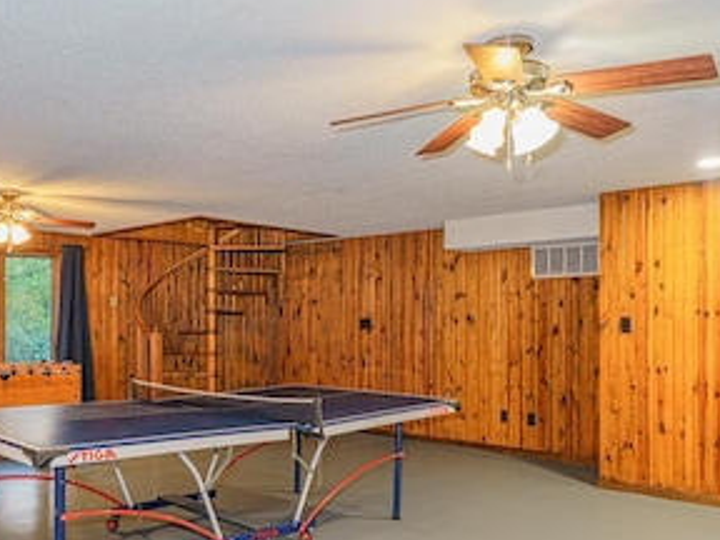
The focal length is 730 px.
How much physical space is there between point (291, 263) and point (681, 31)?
22.0 ft

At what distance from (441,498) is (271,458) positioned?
184 centimetres

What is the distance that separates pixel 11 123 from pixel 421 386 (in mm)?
5351

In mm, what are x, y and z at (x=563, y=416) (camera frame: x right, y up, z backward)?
(1819, -1349, -6855)

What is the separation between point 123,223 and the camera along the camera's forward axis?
6.85m

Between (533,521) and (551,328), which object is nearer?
(533,521)

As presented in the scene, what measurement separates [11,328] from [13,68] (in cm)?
501

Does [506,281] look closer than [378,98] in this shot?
No

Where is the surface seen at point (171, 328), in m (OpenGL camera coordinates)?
(-2.27, -0.71, -8.49)

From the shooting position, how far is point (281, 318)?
357 inches

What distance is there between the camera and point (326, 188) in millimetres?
5376

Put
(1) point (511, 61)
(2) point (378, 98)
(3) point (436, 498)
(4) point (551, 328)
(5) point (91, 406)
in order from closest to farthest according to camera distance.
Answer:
(1) point (511, 61), (2) point (378, 98), (5) point (91, 406), (3) point (436, 498), (4) point (551, 328)

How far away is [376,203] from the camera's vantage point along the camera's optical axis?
6.14 meters

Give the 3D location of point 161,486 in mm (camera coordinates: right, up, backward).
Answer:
(-1487, -1608, -5225)

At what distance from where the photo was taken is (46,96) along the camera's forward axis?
10.0ft

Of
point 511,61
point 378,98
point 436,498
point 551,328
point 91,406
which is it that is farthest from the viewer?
point 551,328

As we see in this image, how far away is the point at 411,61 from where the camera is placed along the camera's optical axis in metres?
2.81

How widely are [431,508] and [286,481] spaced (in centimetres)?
125

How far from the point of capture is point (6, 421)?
3506 mm

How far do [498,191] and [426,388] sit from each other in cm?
282

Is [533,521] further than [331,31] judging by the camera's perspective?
Yes

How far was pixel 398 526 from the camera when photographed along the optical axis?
449 centimetres

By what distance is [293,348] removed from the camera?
8918mm
